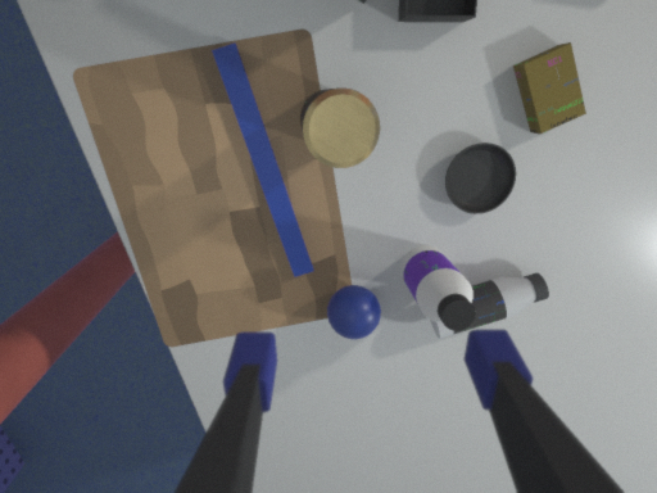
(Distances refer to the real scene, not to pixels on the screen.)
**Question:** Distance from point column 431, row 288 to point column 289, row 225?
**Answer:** 15 cm

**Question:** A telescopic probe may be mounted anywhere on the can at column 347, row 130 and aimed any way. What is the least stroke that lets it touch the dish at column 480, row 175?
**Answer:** 10 cm

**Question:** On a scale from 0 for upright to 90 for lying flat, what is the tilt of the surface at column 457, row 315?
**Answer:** 90 degrees

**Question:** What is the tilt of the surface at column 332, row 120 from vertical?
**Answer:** 90 degrees

